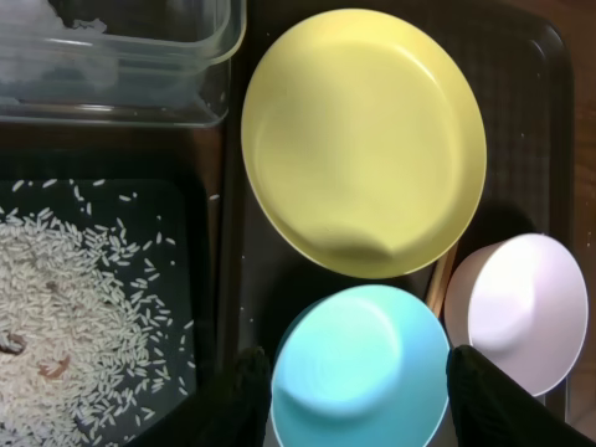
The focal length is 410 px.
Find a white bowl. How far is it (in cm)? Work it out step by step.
Location: (517, 292)
Edges: (460, 265), (582, 341)
Size in pixels = √((582 - 460)² + (341 - 265)²) = 144 px
True size ≈ 11.3 cm
Distance from the camera = focal length × true size / size in pixels = 410 × 11.3 / 144 = 32.2 cm
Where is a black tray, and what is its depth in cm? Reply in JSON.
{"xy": [503, 44], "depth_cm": 35.1}
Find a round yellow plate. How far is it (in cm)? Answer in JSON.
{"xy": [365, 132], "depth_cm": 29.3}
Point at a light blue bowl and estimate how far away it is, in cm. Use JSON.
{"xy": [359, 376], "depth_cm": 28.9}
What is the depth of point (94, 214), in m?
0.227
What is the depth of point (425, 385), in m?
0.281
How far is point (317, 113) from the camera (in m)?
0.278
